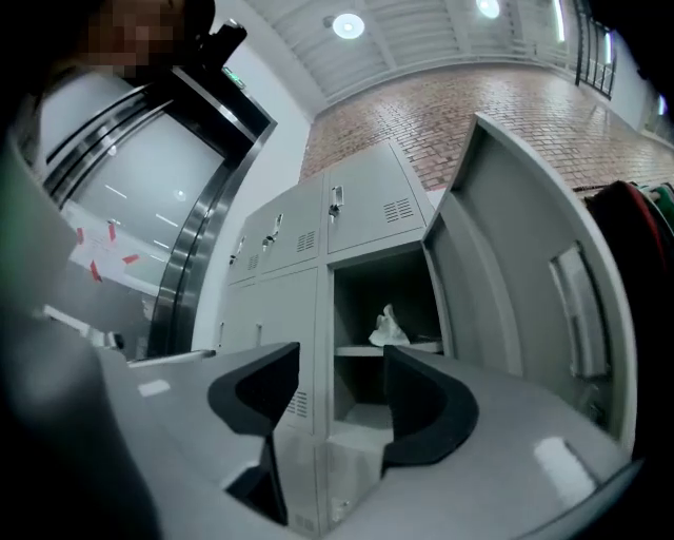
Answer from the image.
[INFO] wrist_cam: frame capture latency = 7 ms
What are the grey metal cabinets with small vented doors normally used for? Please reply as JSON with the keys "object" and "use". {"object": "lockers", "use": "storing personal belongings securely"}
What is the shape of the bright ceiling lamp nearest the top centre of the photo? The lamp appears round.
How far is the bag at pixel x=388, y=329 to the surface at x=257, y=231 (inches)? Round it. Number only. 27
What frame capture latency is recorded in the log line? 7 ms
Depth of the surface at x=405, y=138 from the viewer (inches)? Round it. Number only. 39
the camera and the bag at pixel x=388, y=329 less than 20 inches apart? yes
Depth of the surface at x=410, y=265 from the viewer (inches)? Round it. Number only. 15
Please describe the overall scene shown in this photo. The photo is a wide-angle view from a gripper facing a bank of grey metal lockers, one of which stands open with a crumpled pale item inside. A brick wall rises behind the lockers beneath a white ceiling with lights. To the left is a glass door with a dark frame and red marks on it, and part of a person with a blurred face is visible at the upper left.
